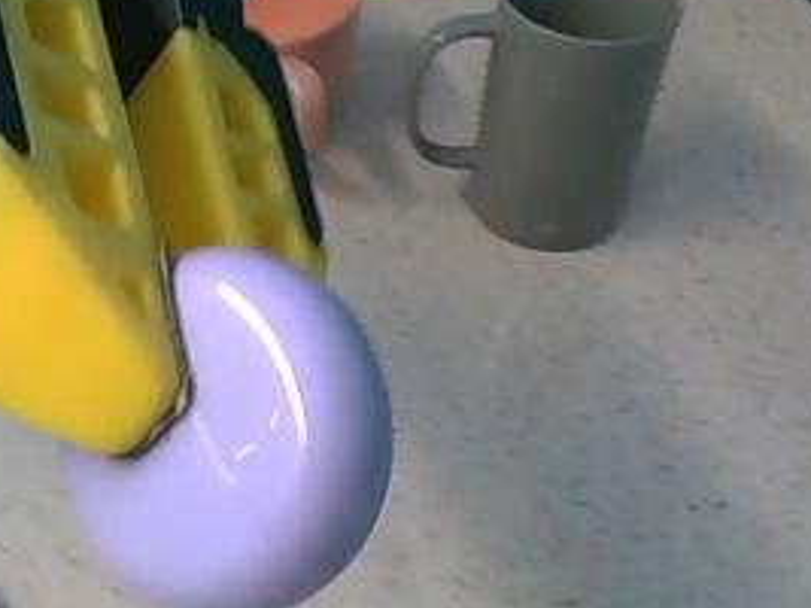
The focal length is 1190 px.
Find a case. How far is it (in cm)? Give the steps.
Pixel: (235, 442)
Opposite edges: (152, 604), (334, 295)
Apparent size = sqrt((334 - 152)**2 + (604 - 295)**2) = 359 px
True size ~ 4.7 cm
Depth = focal length * true size / apparent size = 1190 * 4.7 / 359 = 15.6 cm
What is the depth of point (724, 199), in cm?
61.4
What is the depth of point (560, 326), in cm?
54.5
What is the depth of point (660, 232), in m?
0.593
